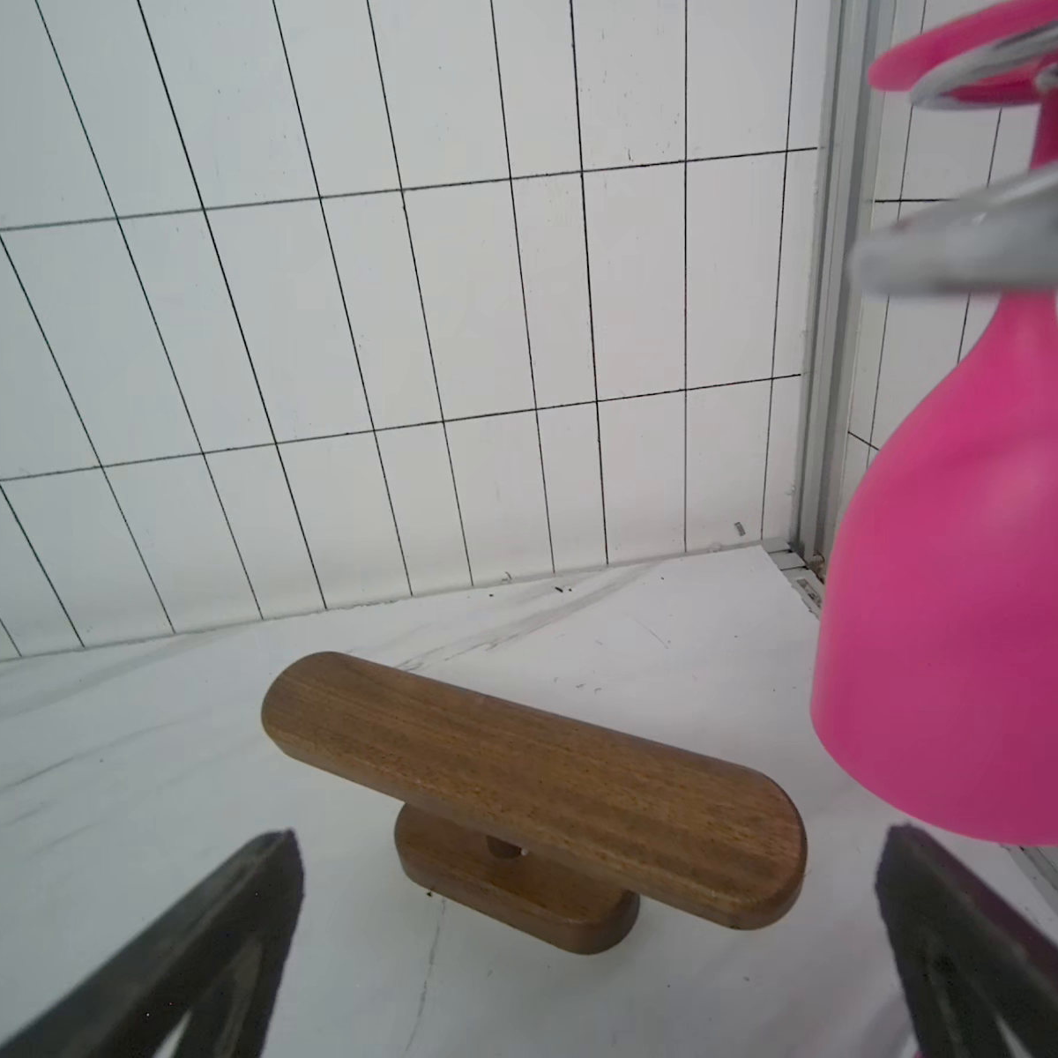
<question>Before the grasp: does the brown wooden stand located at column 557, row 817 fit within a 5 cm grip aperture?</question>
<answer>No.</answer>
<question>How far from the camera would you say the brown wooden stand located at column 557, row 817 is in cm?</question>
<answer>23</answer>
